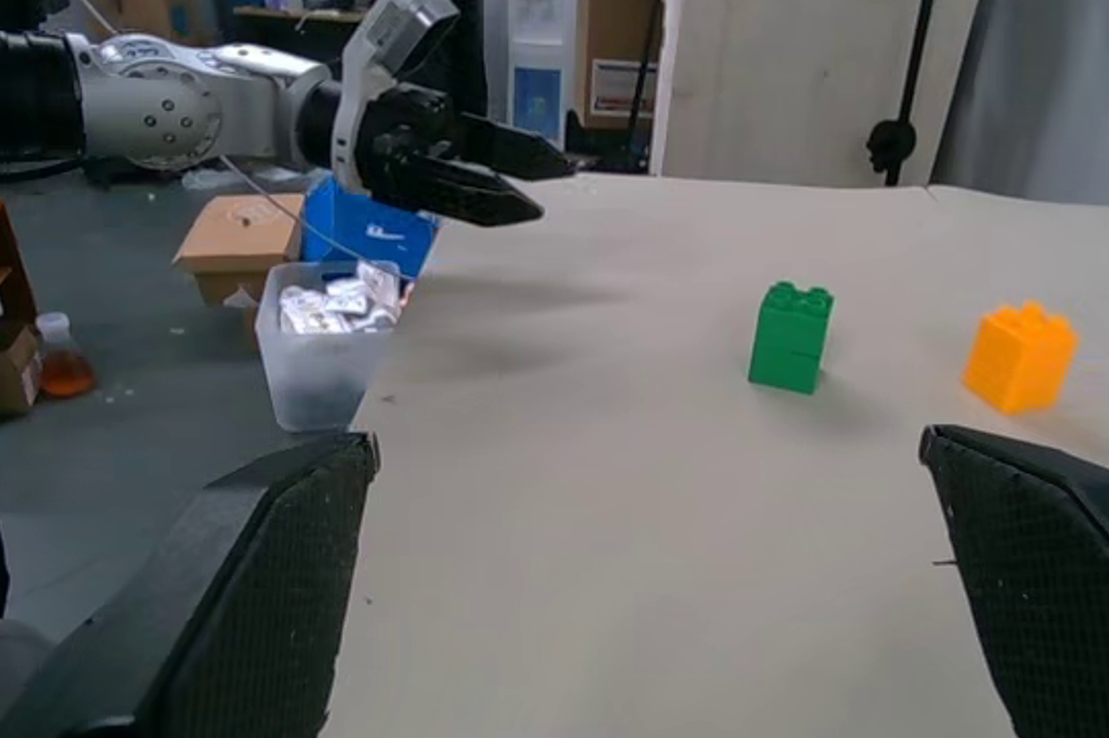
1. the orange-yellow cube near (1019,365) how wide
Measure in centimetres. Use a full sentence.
A grasp on the orange-yellow cube near (1019,365) requires a jaw opening of about 4.3 centimetres.
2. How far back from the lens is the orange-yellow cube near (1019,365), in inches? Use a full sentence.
The z-distance from the camera to the orange-yellow cube near (1019,365) is 14.2 inches.
